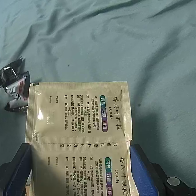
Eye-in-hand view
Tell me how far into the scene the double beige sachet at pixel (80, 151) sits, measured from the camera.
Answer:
The z-distance from the camera to the double beige sachet at pixel (80, 151) is 0.111 m.
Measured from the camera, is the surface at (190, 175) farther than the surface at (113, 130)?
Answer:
yes
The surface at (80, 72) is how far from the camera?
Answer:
The z-distance from the camera to the surface at (80, 72) is 0.249 m.
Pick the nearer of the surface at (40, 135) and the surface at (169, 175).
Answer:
Of the two, the surface at (40, 135) and the surface at (169, 175), the one nearest the camera is the surface at (40, 135).
